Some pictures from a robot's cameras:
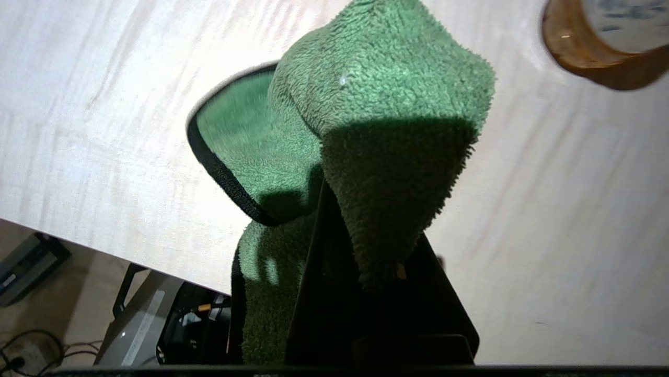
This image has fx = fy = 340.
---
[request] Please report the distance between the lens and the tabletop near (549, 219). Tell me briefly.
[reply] Estimated at 24.3 cm.
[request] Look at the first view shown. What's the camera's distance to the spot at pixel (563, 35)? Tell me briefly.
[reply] Depth: 21.4 cm.
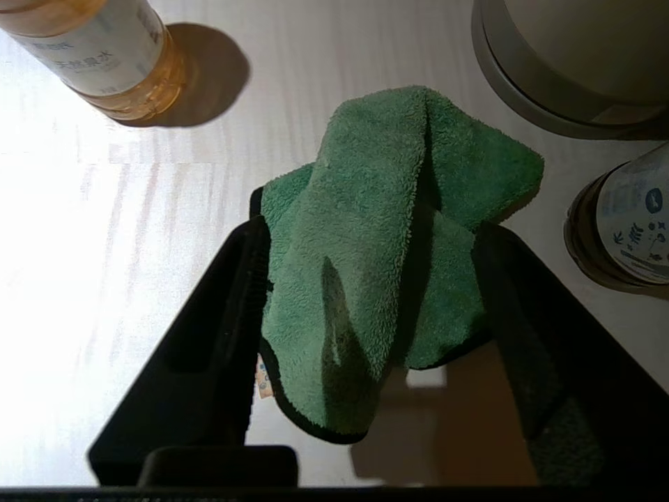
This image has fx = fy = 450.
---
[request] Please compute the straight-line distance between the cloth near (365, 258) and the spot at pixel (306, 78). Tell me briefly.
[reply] It comes to 16.1 cm.
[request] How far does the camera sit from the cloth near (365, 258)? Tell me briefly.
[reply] It's roughly 18.3 cm from the lens.
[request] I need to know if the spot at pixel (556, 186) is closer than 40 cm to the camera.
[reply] Yes.
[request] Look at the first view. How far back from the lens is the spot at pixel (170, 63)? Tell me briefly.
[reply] Looks like 23.2 cm.
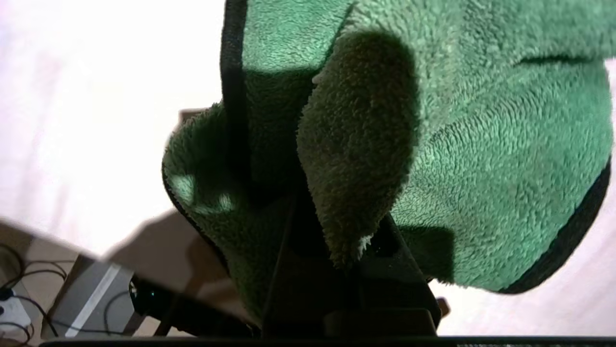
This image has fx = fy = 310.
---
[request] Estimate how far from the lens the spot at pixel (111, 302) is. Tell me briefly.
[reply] 68.9 cm.
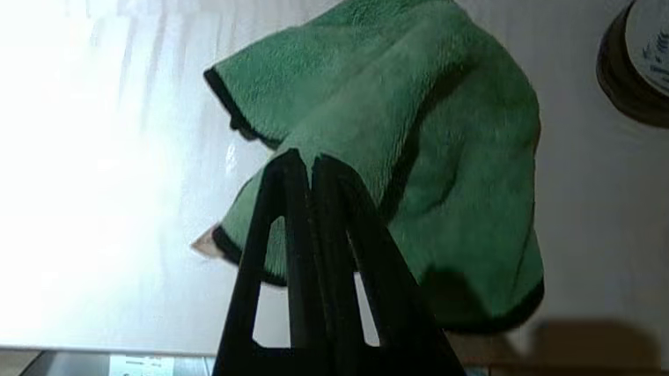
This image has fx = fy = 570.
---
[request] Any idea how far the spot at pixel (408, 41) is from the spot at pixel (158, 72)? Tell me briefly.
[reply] About 16.3 cm apart.
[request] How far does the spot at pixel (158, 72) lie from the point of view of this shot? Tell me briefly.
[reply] About 34.2 cm from the camera.
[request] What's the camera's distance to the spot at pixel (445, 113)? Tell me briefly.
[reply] Maybe 28.4 cm.
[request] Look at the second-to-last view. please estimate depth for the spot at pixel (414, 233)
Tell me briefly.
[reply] Estimated at 12.9 cm.
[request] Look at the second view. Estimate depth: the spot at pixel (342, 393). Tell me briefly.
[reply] The spot at pixel (342, 393) sits about 19.0 cm away.
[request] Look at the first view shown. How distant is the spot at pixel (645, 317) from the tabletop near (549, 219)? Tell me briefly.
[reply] Estimated: 10.3 cm.
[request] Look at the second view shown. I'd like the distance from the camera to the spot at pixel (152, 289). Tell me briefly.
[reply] The depth is 27.3 cm.
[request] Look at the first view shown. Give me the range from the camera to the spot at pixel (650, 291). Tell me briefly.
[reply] It's 24.5 cm away.
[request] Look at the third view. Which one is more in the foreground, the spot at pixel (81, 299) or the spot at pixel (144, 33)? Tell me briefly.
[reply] The nearer one is the spot at pixel (144, 33).
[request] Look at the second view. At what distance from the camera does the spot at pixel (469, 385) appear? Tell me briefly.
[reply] The depth is 25.8 cm.
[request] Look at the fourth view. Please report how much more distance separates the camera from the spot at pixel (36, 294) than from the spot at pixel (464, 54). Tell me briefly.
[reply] 5.2 cm, approximately.
